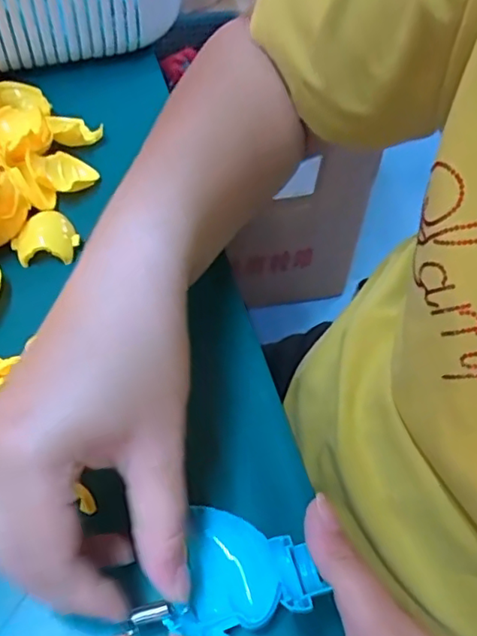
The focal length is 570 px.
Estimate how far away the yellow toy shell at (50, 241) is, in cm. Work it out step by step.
Endpoints: (12, 241), (80, 241)
Real size ≈ 4.2 cm
Size in the image = 80 − 12 = 68 px
Depth = focal length × real size / size in the image = 570 × 4.2 / 68 = 35.2 cm
